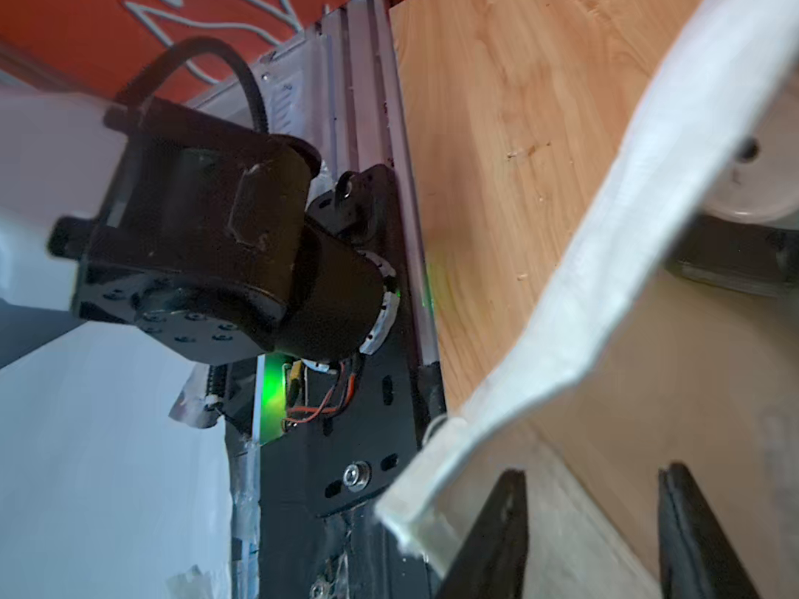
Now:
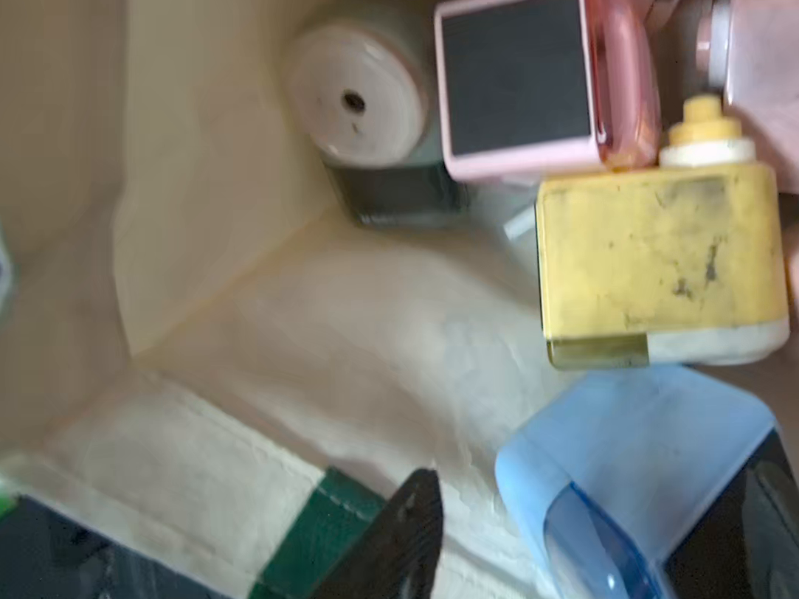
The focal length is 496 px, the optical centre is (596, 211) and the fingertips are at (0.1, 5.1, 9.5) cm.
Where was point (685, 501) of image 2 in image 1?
out of view
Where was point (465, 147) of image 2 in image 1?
out of view
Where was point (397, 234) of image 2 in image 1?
[710, 292]
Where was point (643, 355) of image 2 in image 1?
out of view
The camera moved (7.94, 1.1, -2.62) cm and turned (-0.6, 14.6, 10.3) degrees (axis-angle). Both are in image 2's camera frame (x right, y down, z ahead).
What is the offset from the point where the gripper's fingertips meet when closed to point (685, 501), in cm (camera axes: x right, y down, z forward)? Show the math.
In image 1: out of view, so can't triangulate
Depth ≈ 12.6 cm
Right of the camera ≈ 2.3 cm
Down from the camera ≈ 6.9 cm
Offset = (right, down, depth) - fingertips = (2.3, 6.9, 12.6) - (0.1, 5.1, 9.5) = (2.2, 1.8, 3.1) cm
Between the fingers? no
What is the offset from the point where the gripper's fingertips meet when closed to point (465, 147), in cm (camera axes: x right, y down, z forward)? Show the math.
In image 1: out of view, so can't triangulate
Depth ≈ 15.4 cm
Right of the camera = (x - centre x) · depth / focal length = (465 - 596) · 15.4 / 496 = -4.1 cm
Down from the camera = (y - centre y) · depth / focal length = (147 - 211) · 15.4 / 496 = -2.0 cm
Offset = (right, down, depth) - fingertips = (-4.1, -2.0, 15.4) - (0.1, 5.1, 9.5) = (-4.2, -7.1, 5.9) cm
Between the fingers? no
